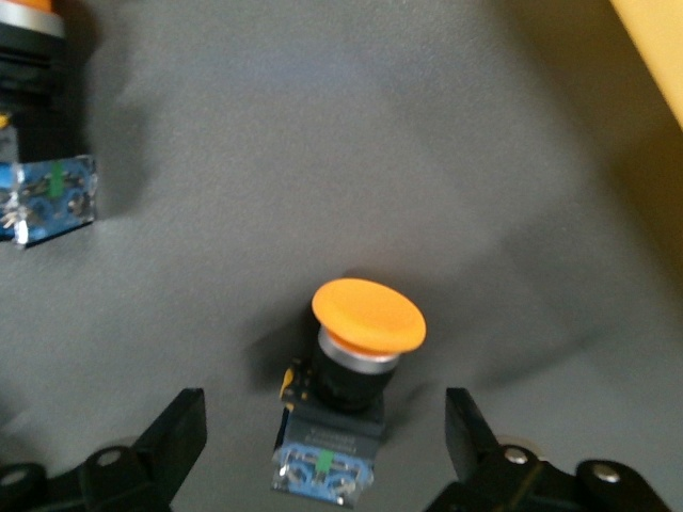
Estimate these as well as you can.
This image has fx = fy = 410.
From the image, the width of the yellow-capped button at pixel <366, 315> is estimated at 37 millimeters.
In this image, the depth of the yellow-capped button at pixel <366, 315> is roughly 138 millimeters.
